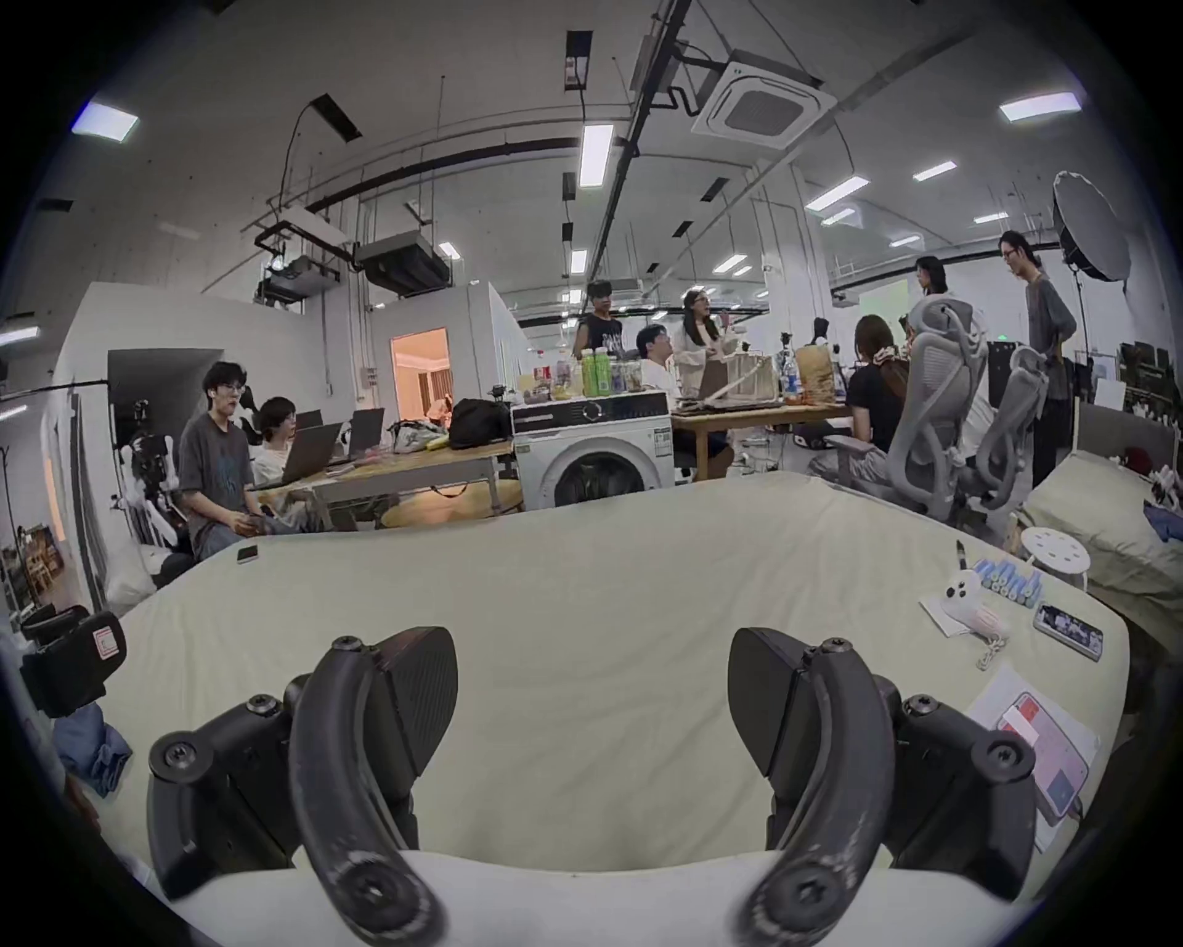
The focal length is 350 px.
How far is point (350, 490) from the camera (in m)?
1.165
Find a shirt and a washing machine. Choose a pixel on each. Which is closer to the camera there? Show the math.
Shirt: at (869, 393), depth ≈ 108.3 cm
Washing machine: at (585, 449), depth ≈ 126.2 cm
Depths: 108.3 < 126.2
Closer to the camera: shirt
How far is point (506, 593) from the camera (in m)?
0.535
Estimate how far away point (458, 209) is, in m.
5.200
